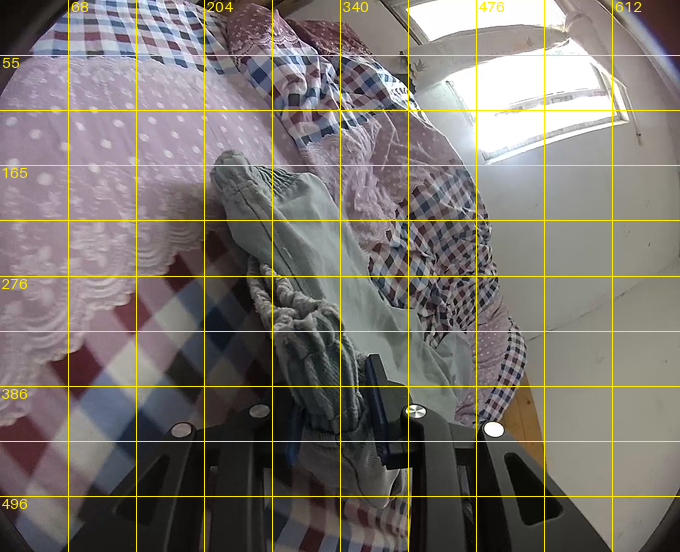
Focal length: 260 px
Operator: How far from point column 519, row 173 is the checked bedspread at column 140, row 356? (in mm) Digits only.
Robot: 1366
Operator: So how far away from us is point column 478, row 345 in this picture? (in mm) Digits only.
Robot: 854
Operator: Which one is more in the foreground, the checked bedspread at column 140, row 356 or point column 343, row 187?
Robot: checked bedspread at column 140, row 356
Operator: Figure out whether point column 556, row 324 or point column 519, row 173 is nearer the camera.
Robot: point column 519, row 173
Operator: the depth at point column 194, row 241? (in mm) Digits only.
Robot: 168
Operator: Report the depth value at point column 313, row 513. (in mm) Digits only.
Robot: 158
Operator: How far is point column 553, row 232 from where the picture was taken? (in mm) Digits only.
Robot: 958
